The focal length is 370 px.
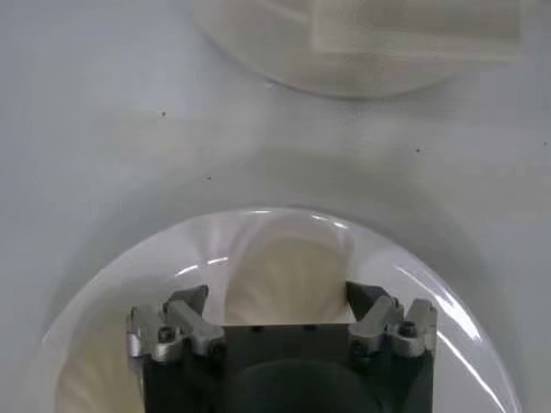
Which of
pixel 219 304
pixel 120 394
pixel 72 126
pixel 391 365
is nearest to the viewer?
pixel 391 365

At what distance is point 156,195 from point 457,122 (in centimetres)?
23.0

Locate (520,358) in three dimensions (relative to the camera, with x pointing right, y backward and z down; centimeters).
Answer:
(16.9, -25.6, 10.5)

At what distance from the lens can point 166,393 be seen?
132mm

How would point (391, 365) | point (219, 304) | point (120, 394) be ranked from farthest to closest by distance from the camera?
point (219, 304) > point (120, 394) > point (391, 365)

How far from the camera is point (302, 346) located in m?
0.154

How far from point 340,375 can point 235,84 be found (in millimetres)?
220

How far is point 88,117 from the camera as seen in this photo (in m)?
0.273

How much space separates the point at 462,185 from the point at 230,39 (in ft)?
0.676

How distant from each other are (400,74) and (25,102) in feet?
0.929

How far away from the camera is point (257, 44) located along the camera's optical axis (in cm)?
28.2

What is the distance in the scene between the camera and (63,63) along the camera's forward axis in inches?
10.99

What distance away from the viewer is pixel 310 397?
4.84 inches

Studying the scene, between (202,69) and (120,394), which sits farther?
(202,69)

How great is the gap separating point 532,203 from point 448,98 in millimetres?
99

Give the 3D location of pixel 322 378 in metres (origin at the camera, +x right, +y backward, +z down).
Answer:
(0.017, -0.131, 0.061)

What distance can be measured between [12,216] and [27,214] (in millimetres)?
11

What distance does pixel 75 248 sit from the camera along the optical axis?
0.258 m

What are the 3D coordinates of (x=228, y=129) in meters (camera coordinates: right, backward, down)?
(-0.035, -0.275, -0.057)

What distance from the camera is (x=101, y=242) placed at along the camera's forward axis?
26.0 cm

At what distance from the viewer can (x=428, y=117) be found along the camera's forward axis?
28.1cm

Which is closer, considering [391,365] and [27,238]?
[391,365]

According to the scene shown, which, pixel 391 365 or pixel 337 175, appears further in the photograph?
pixel 337 175
